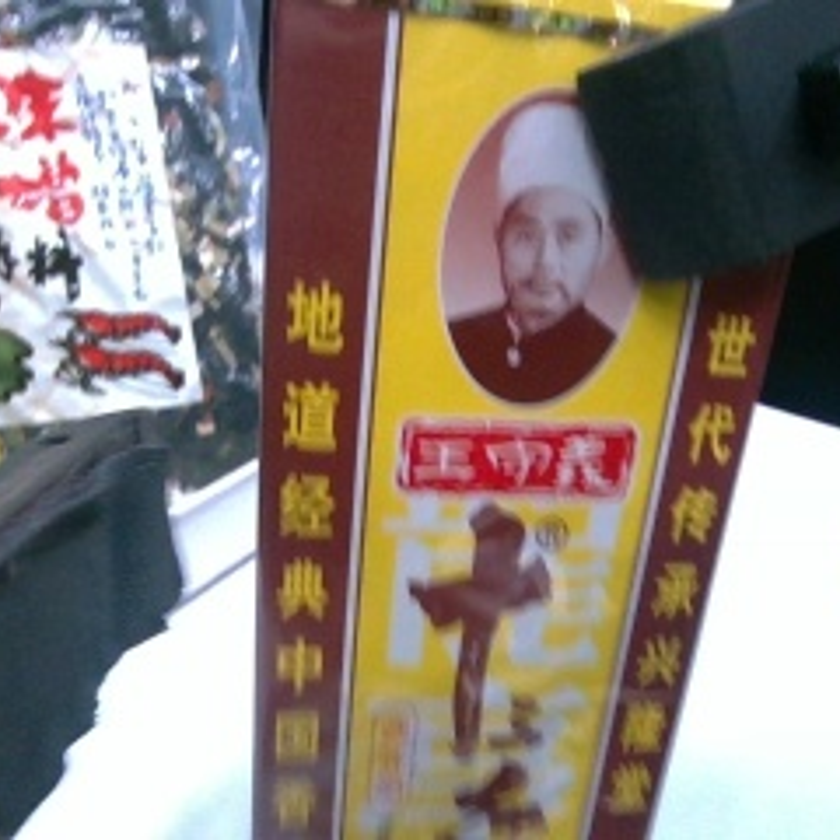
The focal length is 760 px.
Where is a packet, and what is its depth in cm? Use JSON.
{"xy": [502, 442], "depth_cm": 7.4}
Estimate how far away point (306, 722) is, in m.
0.083
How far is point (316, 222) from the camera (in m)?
0.064
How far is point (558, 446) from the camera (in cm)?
7.5
